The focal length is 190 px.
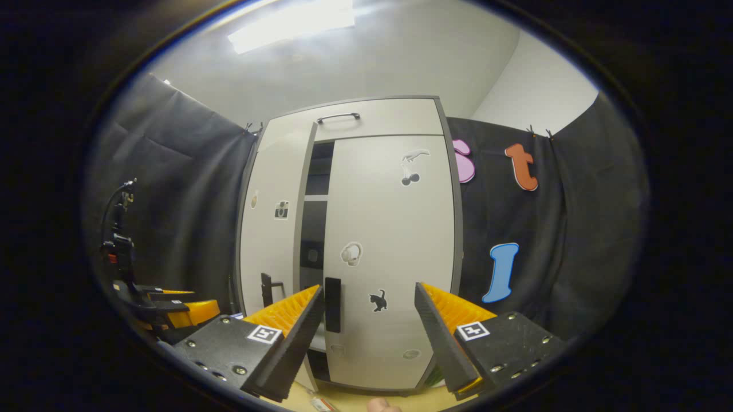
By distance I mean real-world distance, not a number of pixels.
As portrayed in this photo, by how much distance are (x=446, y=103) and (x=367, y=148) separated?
1.701 meters

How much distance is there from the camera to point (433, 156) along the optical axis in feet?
1.142

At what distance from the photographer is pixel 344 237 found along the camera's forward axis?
1.155 feet

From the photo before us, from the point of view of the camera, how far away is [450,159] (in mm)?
343

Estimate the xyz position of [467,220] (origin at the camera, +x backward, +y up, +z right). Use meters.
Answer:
(-0.664, -0.049, 0.404)

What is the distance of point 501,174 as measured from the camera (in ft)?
2.086

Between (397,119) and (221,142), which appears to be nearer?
(397,119)

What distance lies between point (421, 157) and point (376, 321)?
39.0 centimetres

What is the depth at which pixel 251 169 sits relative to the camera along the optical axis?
367 mm

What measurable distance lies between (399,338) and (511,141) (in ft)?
3.289

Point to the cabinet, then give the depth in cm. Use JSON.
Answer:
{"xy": [349, 123], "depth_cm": 40.5}

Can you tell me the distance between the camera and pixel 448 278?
0.974ft

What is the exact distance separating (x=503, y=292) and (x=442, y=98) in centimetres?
184.2

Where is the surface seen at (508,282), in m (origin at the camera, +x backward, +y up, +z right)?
(-0.592, -0.376, 0.637)

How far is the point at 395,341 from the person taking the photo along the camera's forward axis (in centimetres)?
28.7

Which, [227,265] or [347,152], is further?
[227,265]

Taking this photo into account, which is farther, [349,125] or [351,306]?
[349,125]

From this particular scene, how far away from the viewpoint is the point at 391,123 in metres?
0.387
